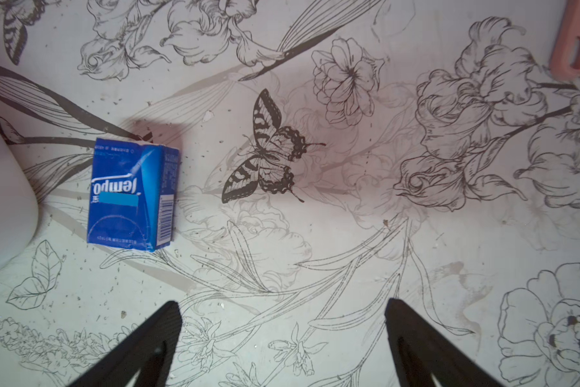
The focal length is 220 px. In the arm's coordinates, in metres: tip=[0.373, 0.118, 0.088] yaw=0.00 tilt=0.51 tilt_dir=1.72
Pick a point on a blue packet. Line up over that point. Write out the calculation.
Blue packet: pixel (134, 168)
Spot straight below the gripper: (292, 261)
Error right in the image ≈ -0.113 m
Error up in the image ≈ 0.066 m
Image right, in the arm's axes = (cos(yaw), sin(yaw)) = (cos(0.00), sin(0.00)) = (1.000, 0.000)
Image up, in the arm's axes = (-sin(yaw), cos(yaw)) = (0.000, 1.000)
Move = error right × image right + error up × image up = -0.113 × (1.000, 0.000) + 0.066 × (0.000, 1.000) = (-0.113, 0.066) m
New position = tip + move = (0.373, 0.118) + (-0.113, 0.066) = (0.260, 0.184) m
Distance to move = √((-0.113)² + 0.066²) = 0.131 m
Lined up already (within 0.02 m)? 0.131 ≥ 0.02, so no
